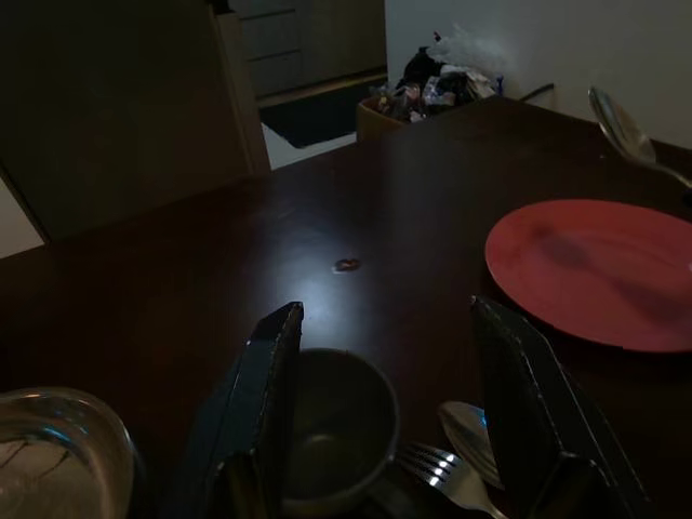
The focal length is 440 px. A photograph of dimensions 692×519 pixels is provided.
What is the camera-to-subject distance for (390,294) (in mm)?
401

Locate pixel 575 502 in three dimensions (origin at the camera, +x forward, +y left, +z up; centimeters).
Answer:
(6.6, -3.4, -3.7)

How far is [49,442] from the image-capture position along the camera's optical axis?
269 mm

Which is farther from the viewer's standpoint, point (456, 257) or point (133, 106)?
point (133, 106)

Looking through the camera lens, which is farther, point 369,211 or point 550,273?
point 369,211

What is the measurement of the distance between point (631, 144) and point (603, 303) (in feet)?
0.421

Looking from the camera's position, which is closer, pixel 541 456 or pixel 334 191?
pixel 541 456

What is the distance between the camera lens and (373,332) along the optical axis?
1.197 feet

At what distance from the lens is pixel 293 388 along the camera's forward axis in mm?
90

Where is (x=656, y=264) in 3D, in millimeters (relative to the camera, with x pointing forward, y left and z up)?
(395, -279, -7)

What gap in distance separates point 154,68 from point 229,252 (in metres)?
0.607

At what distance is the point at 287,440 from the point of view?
3.28 inches

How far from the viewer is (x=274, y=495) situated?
73 millimetres

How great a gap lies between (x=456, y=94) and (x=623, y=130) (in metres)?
1.271

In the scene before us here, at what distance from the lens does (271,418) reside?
0.241 ft

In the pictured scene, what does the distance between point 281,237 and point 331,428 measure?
263 mm

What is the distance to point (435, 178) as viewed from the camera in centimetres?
57.7
